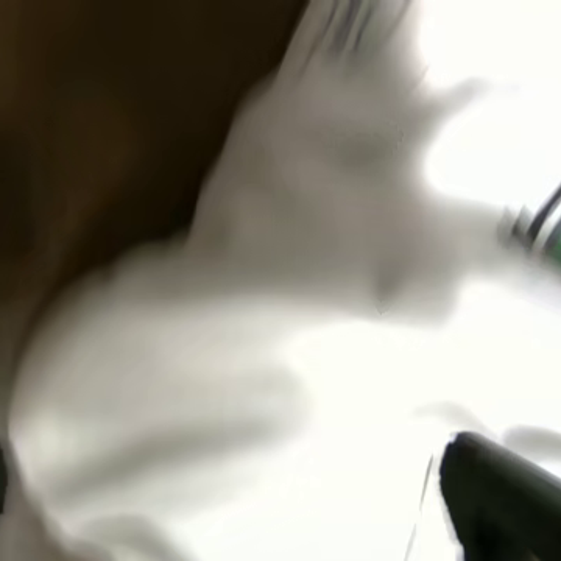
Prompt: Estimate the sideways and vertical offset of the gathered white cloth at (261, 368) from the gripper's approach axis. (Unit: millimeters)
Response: right by 12 mm, then down by 21 mm

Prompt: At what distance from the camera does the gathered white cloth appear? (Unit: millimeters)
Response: 157 mm

